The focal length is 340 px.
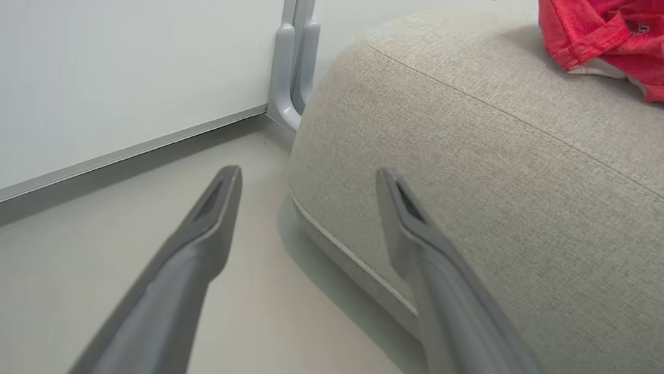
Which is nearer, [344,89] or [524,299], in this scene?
[524,299]

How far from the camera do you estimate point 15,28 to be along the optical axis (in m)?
0.279

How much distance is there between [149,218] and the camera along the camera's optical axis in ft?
1.561

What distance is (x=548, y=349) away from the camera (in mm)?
279

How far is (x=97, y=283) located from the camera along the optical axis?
1.284 ft

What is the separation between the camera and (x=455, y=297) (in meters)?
0.069

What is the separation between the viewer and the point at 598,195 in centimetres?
23.8

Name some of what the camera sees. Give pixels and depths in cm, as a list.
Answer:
- clothing (636, 11): 26.7 cm
- pale wall panel (65, 26): 31.1 cm

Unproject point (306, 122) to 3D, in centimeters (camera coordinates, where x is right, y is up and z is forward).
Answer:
(-2.8, 7.3, 37.4)

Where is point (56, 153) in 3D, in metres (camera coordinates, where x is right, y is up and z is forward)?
(-0.350, 0.041, 0.386)

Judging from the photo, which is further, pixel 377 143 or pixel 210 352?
pixel 210 352

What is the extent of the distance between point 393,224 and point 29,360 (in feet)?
1.424

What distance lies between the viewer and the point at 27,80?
1.029 ft

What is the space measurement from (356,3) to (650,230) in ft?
2.000

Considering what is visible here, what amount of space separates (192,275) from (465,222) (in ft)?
0.825

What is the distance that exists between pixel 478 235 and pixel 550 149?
8.2 centimetres

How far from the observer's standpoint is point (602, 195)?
237mm

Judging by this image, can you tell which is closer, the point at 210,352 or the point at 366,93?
the point at 366,93
